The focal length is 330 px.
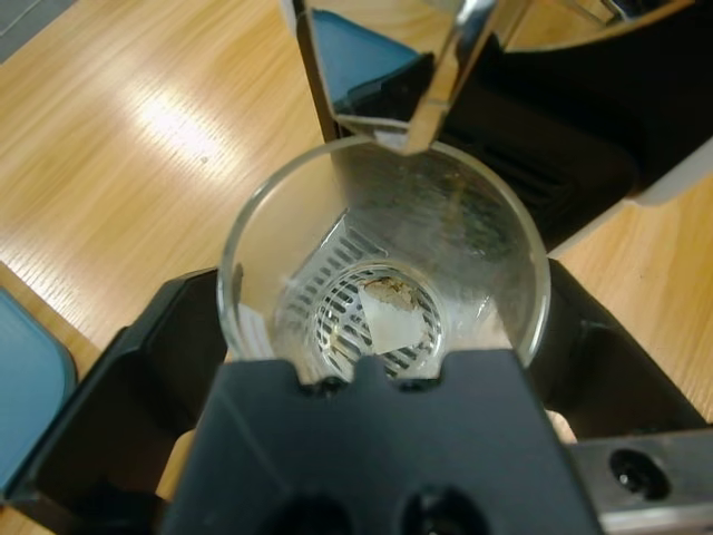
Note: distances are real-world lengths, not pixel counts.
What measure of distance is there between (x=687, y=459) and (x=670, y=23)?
0.062 m

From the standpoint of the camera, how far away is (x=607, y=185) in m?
0.070

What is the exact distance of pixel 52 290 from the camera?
18.9cm

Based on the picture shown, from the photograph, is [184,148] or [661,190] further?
[184,148]

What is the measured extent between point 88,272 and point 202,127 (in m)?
0.115

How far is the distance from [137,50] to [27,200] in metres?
0.136

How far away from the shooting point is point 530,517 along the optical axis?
3.8cm

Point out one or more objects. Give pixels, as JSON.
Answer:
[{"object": "glass tumbler", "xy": [384, 268]}]

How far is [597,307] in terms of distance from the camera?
77mm

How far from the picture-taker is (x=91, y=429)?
0.199 ft

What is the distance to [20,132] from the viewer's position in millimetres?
224

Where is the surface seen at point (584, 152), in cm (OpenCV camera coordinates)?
(4.4, -2.7, 6.5)

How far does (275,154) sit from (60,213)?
0.457ft

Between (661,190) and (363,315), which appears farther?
(363,315)

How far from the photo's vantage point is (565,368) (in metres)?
0.081

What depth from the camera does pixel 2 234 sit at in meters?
0.200

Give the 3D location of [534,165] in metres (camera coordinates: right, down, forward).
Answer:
(0.038, -0.028, 0.075)

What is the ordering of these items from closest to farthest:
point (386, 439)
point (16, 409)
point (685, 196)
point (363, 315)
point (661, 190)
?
point (386, 439), point (661, 190), point (363, 315), point (16, 409), point (685, 196)
